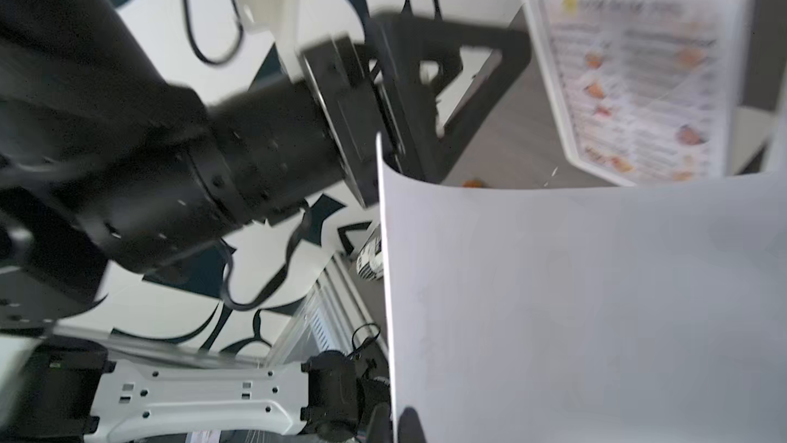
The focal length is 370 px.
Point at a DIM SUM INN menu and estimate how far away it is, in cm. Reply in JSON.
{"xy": [637, 42], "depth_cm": 25.9}
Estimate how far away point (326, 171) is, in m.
0.170
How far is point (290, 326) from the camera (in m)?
0.785
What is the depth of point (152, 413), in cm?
34.5
